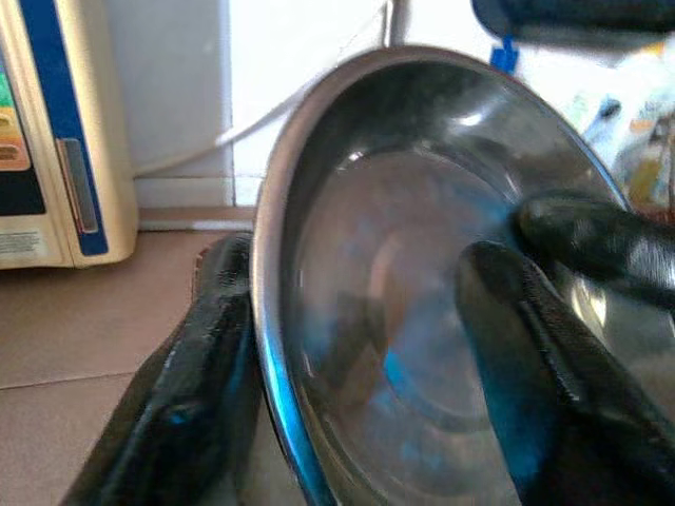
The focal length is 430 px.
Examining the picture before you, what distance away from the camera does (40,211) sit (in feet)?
0.949

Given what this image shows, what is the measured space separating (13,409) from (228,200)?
311 millimetres

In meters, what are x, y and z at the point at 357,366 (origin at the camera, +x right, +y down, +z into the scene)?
(0.005, 0.030, 0.117)

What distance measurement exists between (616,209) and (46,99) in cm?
31.8

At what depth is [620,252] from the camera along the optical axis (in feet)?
0.495

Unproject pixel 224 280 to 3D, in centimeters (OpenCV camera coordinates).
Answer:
(-2.1, 0.5, 7.5)

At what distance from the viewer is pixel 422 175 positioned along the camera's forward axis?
0.155m

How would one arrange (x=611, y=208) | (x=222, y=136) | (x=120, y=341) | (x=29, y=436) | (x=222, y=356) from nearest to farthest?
1. (x=222, y=356)
2. (x=611, y=208)
3. (x=29, y=436)
4. (x=120, y=341)
5. (x=222, y=136)

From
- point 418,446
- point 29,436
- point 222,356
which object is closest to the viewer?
point 222,356

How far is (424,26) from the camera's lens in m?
0.496

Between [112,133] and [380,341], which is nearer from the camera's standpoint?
[380,341]

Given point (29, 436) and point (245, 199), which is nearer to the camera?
point (29, 436)

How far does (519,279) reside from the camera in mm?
82

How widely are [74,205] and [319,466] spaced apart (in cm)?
30.2

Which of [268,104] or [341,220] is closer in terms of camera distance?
[341,220]

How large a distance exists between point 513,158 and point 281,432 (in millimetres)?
147

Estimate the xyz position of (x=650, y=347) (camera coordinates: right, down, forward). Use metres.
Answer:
(0.113, 0.033, 0.154)

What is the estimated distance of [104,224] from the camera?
0.312 m

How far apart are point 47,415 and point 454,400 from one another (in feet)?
0.728

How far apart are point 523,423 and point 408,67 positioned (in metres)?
0.107

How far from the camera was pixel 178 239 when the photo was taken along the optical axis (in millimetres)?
415

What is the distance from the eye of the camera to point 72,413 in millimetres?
231

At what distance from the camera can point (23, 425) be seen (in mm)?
223
